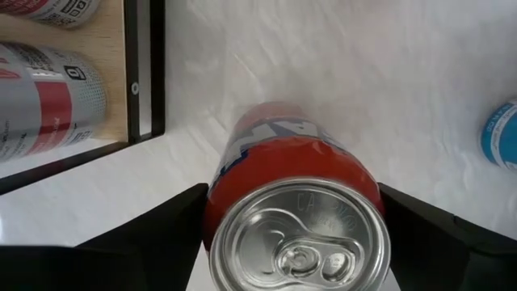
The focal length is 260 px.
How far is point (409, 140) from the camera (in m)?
0.191
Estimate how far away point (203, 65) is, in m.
0.195
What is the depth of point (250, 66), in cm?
19.2
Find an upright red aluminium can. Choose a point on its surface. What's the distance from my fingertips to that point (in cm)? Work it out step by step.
Where the fingertips would meet: pixel (285, 193), depth ≈ 11.0 cm
Upright red aluminium can: pixel (295, 201), depth ≈ 7.6 cm
Forward = object depth - fingertip depth = 7.6 - 11.0 = -3.4 cm
Right of the fingertips ≈ 0.0 cm
Down from the fingertips ≈ -0.4 cm
Total distance = √(forward² + right² + down²) = √((-3.4)² + 0.0² + (-0.4)²) = 3.4 cm
